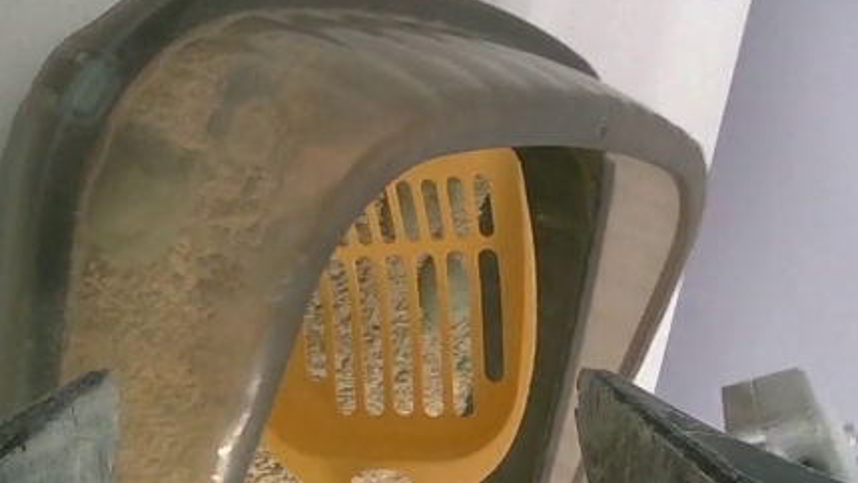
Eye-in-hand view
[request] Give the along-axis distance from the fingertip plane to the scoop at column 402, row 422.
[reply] Approx. 2.0 inches.
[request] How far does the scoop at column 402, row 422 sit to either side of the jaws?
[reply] Right 0.7 inches.
